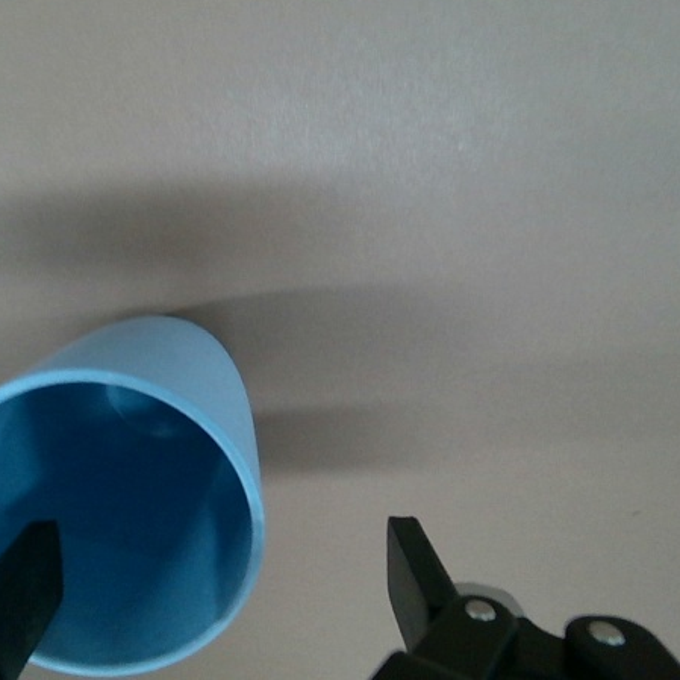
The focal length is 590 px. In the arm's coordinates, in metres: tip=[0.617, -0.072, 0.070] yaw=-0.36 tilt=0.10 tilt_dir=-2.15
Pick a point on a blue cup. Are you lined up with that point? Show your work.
Blue cup: at (123, 438)
Where the gripper would land: (224, 532)
Offset right in the image ≈ -0.044 m
Offset up in the image ≈ -0.002 m
Image right, in the arm's axes = (cos(yaw), sin(yaw)) = (cos(-0.36), sin(-0.36)) = (0.936, -0.352)
Image up, in the arm's axes = (-sin(yaw), cos(yaw)) = (0.352, 0.936)
Move = offset right × image right + offset up × image up = -0.044 × (0.936, -0.352) + (-0.002) × (0.352, 0.936) = (-0.042, 0.014) m
Goal = tip + move = (0.617, -0.072) + (-0.042, 0.014) = (0.575, -0.058) m
Length of the move = √((-0.042)² + 0.014²) = 0.044 m
Lined up (within 0.02 m)? 0.044 ≥ 0.02, so no
